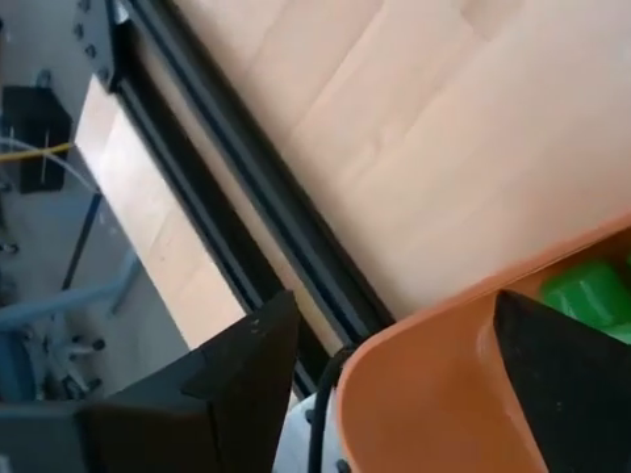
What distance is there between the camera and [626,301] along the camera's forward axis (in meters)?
0.120

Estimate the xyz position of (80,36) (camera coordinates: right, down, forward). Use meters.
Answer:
(-0.163, -0.140, 0.315)

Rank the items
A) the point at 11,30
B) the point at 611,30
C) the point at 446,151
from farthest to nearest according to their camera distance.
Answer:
the point at 11,30 > the point at 446,151 > the point at 611,30

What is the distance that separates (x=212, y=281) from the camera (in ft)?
1.043

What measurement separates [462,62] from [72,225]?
2.873 metres

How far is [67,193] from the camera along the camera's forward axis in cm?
259.3

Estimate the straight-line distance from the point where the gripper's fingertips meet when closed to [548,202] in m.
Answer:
0.088

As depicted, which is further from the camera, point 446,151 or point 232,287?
point 232,287

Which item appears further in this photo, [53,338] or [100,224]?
[53,338]

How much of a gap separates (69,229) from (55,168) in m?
0.358

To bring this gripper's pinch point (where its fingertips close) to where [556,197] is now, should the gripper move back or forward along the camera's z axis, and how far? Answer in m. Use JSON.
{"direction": "forward", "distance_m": 0.044}

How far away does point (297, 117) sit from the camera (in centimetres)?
22.9

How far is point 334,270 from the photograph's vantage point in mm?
216

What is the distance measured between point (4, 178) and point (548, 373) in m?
3.682

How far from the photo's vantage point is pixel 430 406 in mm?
158

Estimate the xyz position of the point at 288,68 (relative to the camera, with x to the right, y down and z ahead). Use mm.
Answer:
(-14, -88, 227)

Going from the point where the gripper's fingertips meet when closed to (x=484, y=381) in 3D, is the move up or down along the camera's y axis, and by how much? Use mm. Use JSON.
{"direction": "down", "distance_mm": 41}

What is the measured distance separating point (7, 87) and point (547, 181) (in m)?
2.940

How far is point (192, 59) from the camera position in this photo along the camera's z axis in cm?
25.6

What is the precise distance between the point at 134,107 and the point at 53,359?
3.468 metres

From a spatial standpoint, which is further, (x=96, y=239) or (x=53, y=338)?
(x=53, y=338)

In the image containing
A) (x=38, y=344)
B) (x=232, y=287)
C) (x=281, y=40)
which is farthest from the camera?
(x=38, y=344)

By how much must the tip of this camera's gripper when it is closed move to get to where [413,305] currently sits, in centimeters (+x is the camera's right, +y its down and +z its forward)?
(2.7, 1.4, 9.7)

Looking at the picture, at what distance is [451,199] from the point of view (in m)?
0.180

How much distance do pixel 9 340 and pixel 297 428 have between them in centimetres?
311.1

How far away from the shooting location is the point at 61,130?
96.84 inches

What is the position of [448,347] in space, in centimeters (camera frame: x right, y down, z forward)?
(5.2, 4.3, 16.1)
